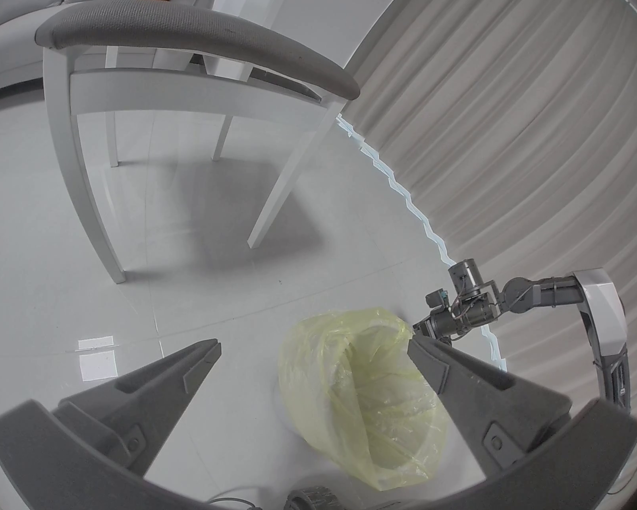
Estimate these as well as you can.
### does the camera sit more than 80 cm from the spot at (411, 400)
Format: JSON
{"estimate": false}

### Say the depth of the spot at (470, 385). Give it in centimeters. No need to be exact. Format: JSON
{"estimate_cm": 5}

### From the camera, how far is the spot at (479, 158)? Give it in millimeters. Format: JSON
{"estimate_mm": 998}

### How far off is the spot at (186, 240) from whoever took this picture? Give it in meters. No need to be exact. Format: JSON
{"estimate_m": 0.45}

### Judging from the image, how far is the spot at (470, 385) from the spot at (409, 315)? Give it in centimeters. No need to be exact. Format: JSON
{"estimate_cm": 78}

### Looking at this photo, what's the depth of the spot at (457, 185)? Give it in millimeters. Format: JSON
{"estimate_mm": 1150}

